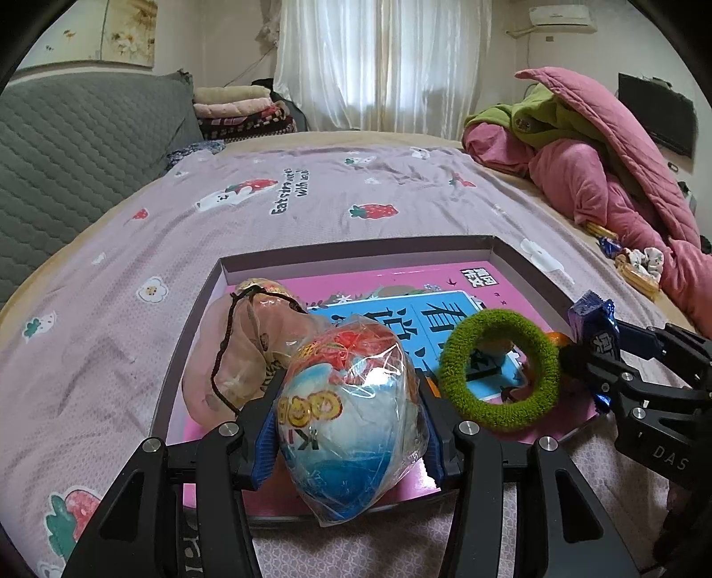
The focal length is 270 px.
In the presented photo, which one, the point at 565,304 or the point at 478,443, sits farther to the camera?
the point at 565,304

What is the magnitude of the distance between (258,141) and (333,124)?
4.439 feet

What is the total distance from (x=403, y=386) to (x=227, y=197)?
492mm

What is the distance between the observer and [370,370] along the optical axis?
0.080m

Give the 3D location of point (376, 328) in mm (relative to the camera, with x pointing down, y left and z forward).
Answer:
(8, -9, 97)

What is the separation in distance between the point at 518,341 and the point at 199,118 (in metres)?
1.961

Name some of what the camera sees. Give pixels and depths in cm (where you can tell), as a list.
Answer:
- grey quilted headboard (67, 156)
- beige drawstring pouch (249, 329): 12.1 cm
- shallow box (356, 251): 27.0 cm
- green garment (547, 117): 50.7 cm
- green fuzzy ring (499, 369)
- lilac strawberry-print sheet (312, 200): 42.4 cm

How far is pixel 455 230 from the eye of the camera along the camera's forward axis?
35.8 cm

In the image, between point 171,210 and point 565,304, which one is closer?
point 565,304

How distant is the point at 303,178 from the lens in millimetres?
510

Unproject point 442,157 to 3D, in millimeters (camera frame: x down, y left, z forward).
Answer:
(-438, -271, 701)

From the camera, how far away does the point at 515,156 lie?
0.686 meters

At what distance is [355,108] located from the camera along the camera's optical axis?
84.04 inches

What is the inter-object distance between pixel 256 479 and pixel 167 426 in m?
0.096

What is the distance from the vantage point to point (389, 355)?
0.284 feet

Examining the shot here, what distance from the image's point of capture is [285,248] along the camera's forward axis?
0.845 feet

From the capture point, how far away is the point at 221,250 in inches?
12.00

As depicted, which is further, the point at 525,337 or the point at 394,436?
the point at 525,337
